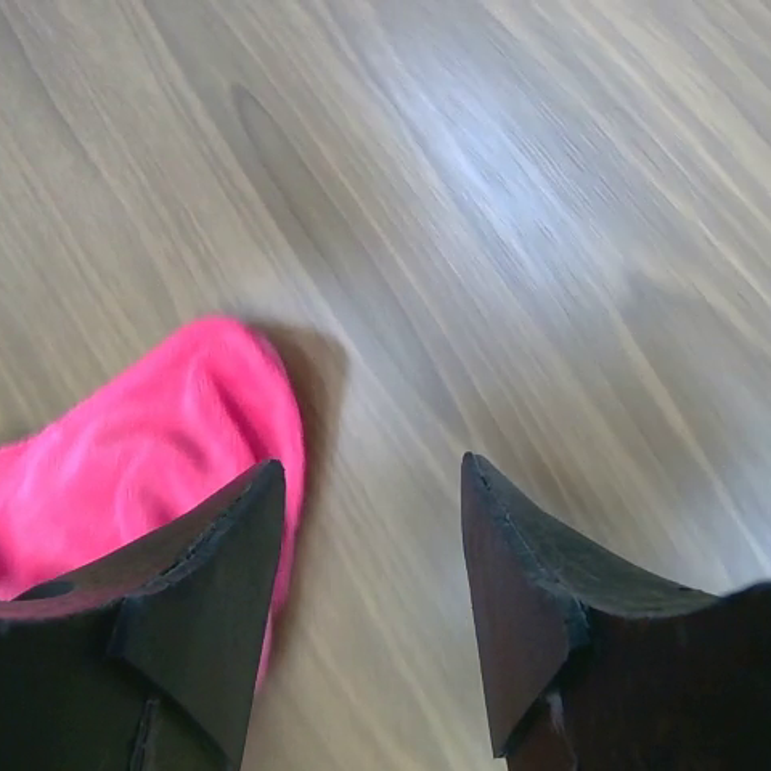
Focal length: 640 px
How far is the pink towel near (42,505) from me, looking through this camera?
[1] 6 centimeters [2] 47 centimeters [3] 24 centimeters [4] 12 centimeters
3
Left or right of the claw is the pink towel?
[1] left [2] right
1
